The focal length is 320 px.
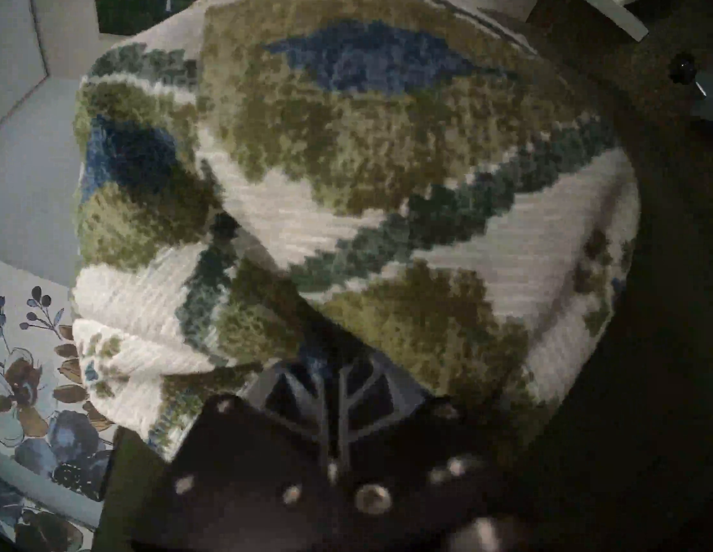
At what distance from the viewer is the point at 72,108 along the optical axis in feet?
4.207

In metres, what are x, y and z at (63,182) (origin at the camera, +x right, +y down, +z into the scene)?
(-1.276, -0.400, 1.104)

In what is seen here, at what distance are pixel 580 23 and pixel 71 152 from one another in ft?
7.101

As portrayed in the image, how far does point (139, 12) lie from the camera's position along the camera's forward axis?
110.9cm

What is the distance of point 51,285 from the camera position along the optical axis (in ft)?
2.972

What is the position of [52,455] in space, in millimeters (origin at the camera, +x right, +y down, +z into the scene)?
(-898, 551, 698)

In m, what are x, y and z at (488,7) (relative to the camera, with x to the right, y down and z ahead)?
(0.546, -1.072, 1.066)

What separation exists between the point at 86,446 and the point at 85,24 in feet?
6.362

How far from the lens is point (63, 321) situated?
0.876m

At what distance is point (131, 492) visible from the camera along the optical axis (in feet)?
1.707

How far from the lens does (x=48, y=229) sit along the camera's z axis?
3.281 feet

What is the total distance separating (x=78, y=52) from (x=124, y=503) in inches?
84.11

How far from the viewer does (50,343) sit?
32.71 inches

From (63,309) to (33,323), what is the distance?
11.4 cm

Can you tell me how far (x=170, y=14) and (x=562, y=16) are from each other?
5.445 ft

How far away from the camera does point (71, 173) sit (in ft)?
3.724

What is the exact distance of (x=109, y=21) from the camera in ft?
3.686

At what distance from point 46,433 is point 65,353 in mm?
264
